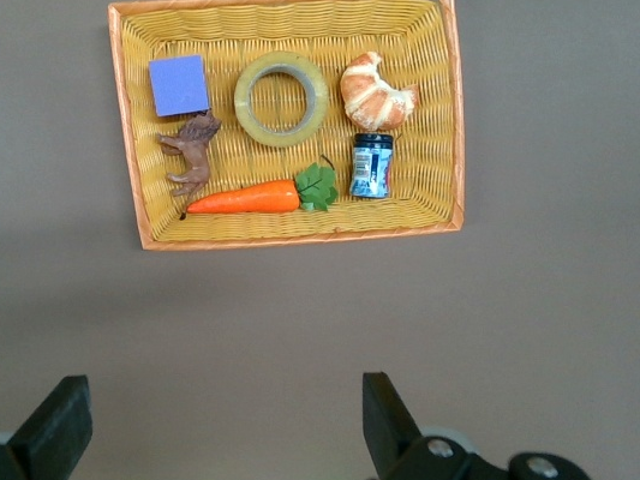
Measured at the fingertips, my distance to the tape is 45 centimetres.
